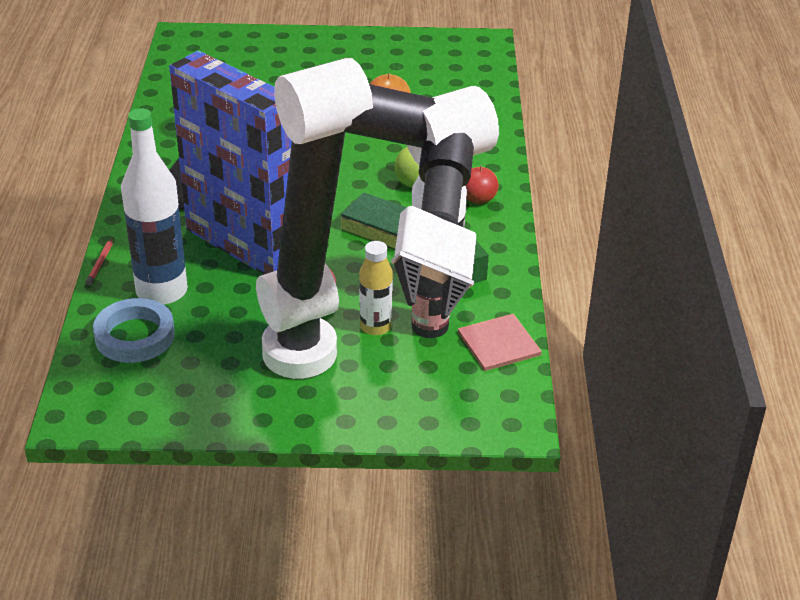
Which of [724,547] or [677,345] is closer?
[724,547]

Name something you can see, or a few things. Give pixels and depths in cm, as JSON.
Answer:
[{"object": "tile", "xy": [499, 342], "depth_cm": 190.7}, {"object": "pencil", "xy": [99, 262], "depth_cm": 203.1}]

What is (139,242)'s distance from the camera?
1.903 metres

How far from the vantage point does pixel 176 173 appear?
2.218 m

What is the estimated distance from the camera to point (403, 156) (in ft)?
7.139

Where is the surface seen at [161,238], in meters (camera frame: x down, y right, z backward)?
(-0.087, -0.336, -1.899)

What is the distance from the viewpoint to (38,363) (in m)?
3.142

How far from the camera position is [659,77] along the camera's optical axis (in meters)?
2.302

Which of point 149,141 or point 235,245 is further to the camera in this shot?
point 235,245

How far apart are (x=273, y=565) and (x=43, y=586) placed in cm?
45.1

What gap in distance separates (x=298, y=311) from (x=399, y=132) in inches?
13.45

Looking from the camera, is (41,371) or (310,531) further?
(41,371)

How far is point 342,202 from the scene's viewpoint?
2.176m

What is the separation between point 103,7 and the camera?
449.7 centimetres

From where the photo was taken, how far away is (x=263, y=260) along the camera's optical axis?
79.15 inches

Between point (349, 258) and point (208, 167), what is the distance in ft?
0.838

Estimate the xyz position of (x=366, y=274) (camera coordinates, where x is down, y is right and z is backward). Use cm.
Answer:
(-3.5, -4.6, -186.5)

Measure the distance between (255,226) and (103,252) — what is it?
0.251 meters
